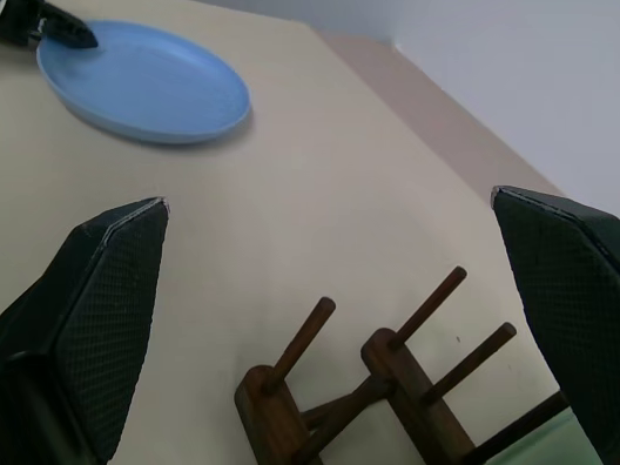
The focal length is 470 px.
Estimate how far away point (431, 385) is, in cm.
28.7
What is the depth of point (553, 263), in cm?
8.0
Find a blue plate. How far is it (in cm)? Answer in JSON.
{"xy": [148, 86], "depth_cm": 45.4}
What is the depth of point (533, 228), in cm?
8.6
